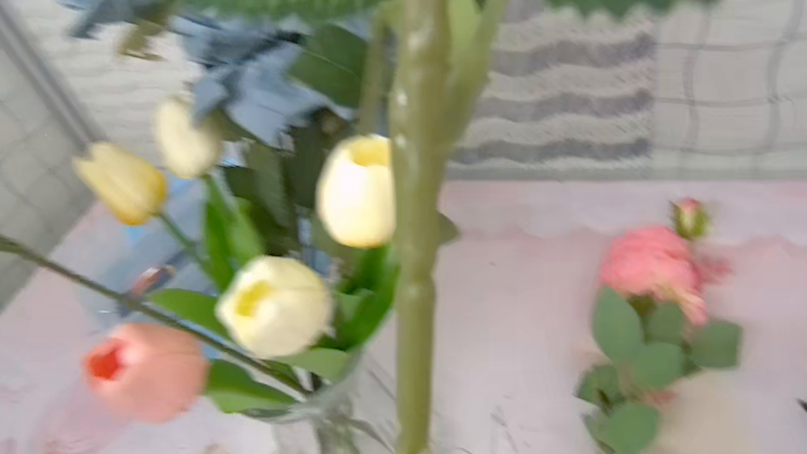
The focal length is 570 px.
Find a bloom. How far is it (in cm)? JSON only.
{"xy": [273, 309], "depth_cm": 18.9}
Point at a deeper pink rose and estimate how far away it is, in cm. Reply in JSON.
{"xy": [649, 262], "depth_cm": 43.1}
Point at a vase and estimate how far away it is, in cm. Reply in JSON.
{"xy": [318, 419], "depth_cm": 32.8}
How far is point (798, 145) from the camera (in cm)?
55.6
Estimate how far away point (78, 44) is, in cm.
77.6
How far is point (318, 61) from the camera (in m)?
0.230
